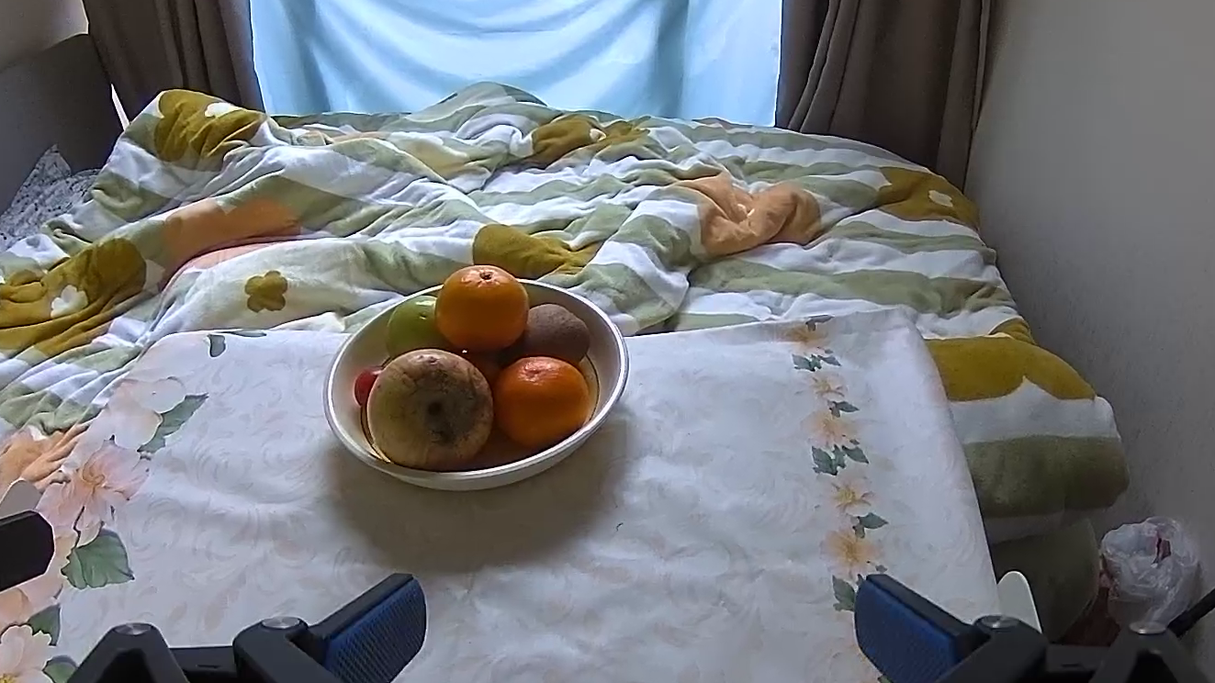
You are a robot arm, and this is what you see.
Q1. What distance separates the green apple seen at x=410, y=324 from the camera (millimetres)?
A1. 421 mm

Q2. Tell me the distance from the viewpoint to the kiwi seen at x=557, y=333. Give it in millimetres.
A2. 429 mm

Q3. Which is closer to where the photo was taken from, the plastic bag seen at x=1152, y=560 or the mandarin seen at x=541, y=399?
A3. the mandarin

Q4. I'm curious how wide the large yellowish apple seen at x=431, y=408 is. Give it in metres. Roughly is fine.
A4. 0.07 m

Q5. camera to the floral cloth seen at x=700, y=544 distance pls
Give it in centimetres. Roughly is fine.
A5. 36 cm

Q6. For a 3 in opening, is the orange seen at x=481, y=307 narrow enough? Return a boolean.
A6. true

